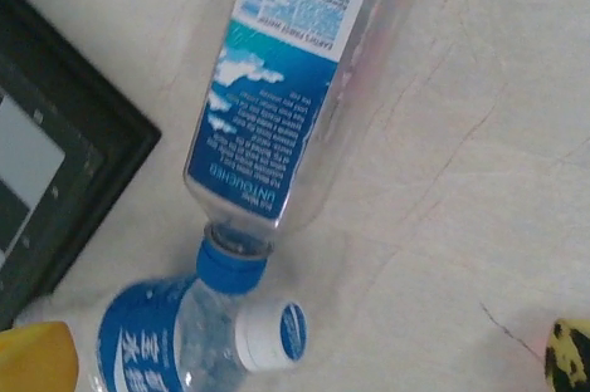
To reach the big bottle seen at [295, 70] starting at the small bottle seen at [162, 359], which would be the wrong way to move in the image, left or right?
Left

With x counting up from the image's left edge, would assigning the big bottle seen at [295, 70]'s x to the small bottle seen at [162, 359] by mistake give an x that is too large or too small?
Too large

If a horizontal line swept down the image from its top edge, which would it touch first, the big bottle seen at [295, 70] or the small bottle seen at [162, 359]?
The big bottle

